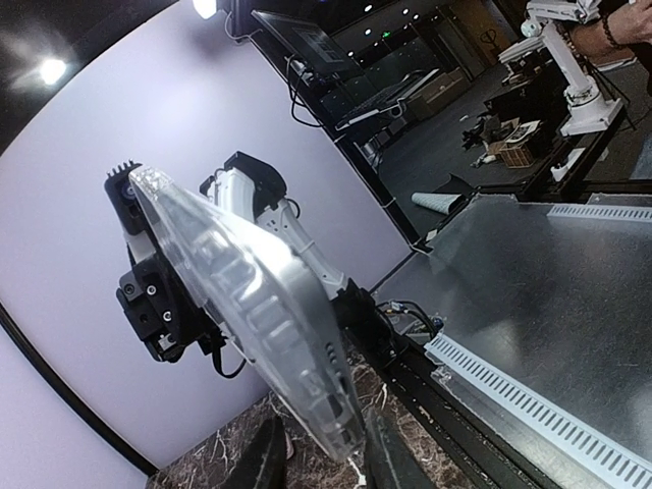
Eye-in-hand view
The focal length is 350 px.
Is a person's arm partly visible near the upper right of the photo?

Yes, it is.

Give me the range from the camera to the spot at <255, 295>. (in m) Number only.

0.06

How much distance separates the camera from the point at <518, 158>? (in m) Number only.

2.64

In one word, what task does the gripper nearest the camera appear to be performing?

Grasping

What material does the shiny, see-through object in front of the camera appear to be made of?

Clear plastic

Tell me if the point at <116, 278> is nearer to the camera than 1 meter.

yep

